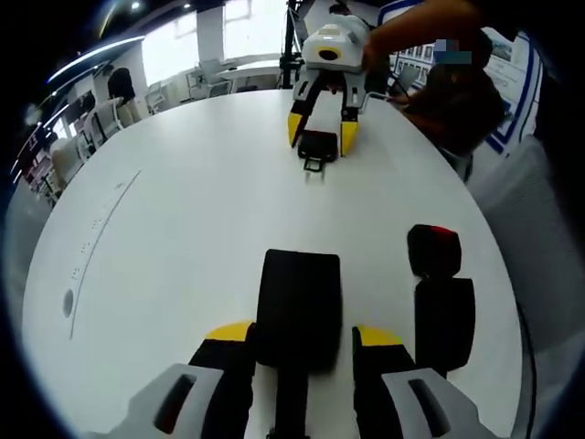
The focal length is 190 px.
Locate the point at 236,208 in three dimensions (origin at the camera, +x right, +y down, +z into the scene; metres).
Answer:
(-0.065, -0.026, 0.186)

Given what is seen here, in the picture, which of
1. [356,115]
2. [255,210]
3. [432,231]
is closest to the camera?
[432,231]

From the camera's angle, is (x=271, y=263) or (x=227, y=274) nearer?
(x=271, y=263)

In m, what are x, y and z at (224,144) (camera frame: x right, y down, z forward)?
(-0.120, -0.139, 0.262)

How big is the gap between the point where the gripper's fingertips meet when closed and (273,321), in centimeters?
2.8

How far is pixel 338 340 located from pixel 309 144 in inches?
8.38

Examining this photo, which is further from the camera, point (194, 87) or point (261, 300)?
point (194, 87)

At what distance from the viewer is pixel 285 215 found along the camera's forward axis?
0.593ft

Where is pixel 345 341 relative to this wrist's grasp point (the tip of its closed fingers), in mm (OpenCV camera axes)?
(27, 17, 3)

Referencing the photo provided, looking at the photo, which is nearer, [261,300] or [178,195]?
[261,300]

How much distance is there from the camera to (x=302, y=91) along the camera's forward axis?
211 mm

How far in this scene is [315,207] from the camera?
0.615 feet

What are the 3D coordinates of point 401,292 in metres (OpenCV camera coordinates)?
(0.083, 0.048, 0.139)

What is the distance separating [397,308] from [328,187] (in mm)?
139

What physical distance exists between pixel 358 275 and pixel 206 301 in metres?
0.123

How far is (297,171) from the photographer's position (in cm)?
22.0

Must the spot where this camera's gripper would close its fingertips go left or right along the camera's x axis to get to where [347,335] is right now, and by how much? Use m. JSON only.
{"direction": "right", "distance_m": 0.030}

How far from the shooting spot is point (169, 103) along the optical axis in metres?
2.269

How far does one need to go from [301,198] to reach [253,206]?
0.049 meters

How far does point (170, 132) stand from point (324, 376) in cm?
51.1

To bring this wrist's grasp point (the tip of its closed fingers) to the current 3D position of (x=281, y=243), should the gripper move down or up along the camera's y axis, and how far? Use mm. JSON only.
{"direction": "up", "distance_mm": 50}

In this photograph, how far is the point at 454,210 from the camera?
0.645 ft

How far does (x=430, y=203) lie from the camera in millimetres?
200

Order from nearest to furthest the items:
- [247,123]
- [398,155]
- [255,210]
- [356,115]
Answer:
[255,210]
[356,115]
[398,155]
[247,123]

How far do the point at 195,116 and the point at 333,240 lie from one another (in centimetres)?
47.1

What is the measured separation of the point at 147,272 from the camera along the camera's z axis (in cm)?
14.0

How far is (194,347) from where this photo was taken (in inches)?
4.28
